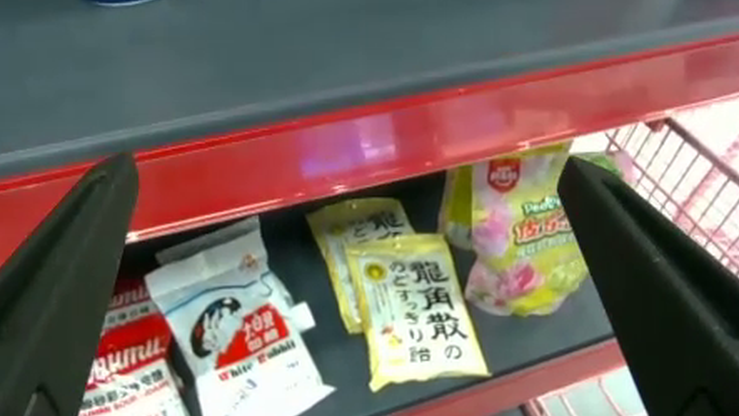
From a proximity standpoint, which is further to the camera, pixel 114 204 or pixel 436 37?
pixel 436 37

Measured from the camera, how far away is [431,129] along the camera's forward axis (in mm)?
278

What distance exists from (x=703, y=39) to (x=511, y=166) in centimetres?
26.1

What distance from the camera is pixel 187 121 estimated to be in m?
0.242

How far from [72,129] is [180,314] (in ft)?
1.244

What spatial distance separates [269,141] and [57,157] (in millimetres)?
93

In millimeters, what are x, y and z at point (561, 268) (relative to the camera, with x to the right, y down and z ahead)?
(211, 67, 635)

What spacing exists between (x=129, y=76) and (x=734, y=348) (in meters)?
0.270

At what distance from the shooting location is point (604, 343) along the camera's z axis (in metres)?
0.661

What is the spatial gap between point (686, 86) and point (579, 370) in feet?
1.385

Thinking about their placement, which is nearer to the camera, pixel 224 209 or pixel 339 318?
pixel 224 209

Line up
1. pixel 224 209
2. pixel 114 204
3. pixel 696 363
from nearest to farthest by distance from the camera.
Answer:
pixel 696 363, pixel 114 204, pixel 224 209

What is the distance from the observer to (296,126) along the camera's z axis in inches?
9.98

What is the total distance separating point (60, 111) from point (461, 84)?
0.643ft

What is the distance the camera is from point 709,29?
1.069 feet

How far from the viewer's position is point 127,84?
262mm

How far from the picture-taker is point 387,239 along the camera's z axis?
700 mm

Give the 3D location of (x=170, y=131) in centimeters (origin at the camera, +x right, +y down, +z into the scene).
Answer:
(-9.0, -3.5, 23.9)

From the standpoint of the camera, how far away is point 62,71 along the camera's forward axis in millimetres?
270

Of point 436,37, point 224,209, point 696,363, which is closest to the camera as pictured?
point 696,363

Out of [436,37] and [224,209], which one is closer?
[224,209]

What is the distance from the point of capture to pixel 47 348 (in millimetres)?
77

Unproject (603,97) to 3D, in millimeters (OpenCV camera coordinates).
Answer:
(126, -60, 311)
